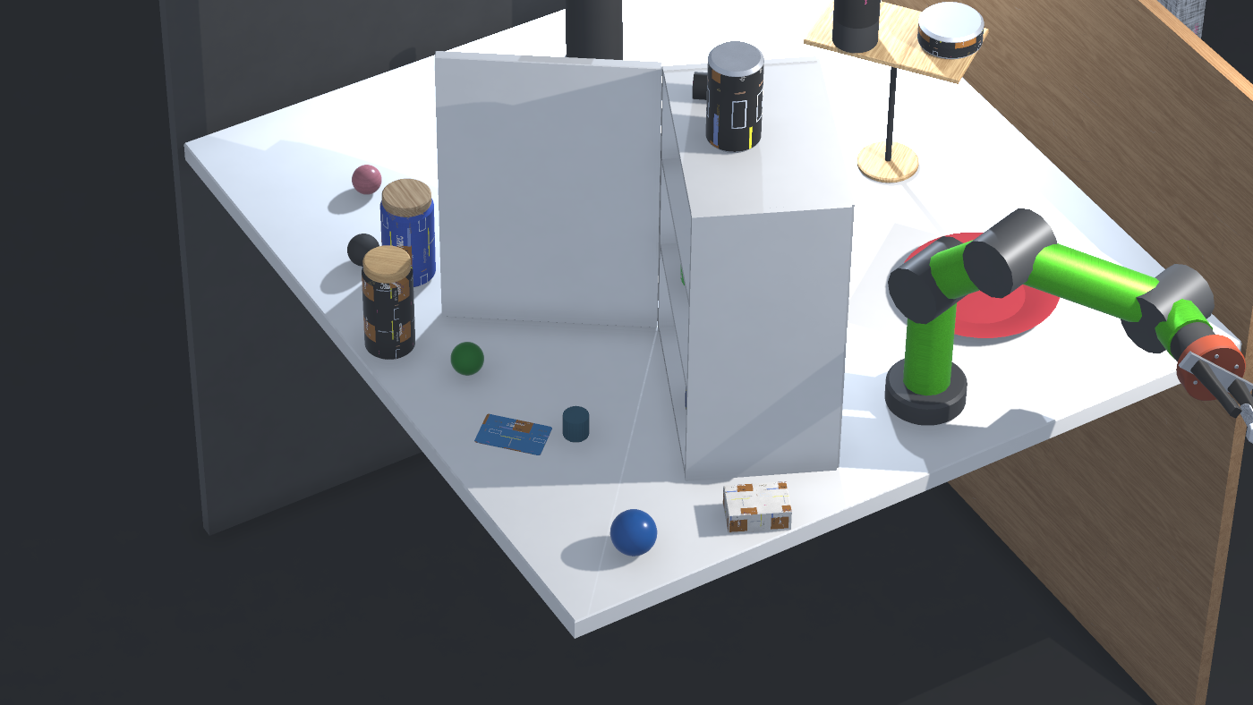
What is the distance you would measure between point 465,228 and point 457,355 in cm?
16.0

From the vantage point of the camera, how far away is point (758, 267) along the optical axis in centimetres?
484.0

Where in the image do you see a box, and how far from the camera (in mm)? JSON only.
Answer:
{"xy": [757, 507], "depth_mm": 4981}

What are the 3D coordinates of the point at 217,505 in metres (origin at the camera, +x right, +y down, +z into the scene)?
(-0.595, 0.222, 5.999)

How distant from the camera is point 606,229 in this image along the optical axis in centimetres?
516.3

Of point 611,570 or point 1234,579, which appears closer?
point 611,570

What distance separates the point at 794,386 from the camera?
4974mm

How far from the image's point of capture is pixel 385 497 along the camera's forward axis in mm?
6091

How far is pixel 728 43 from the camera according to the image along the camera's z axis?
482.6cm

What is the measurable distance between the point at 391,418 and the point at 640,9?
2.470 feet

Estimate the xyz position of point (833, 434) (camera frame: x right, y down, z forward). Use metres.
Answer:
(0.253, 0.100, 5.035)

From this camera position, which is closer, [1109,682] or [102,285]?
[1109,682]

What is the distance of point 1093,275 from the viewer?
192.76 inches

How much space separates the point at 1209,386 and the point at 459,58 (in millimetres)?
990

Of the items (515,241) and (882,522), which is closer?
(515,241)

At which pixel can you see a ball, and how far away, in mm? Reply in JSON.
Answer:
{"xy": [634, 532], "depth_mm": 4923}

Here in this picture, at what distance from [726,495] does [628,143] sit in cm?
45.2

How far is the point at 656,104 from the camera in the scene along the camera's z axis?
5.024 metres

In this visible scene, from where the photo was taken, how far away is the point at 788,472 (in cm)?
507.0
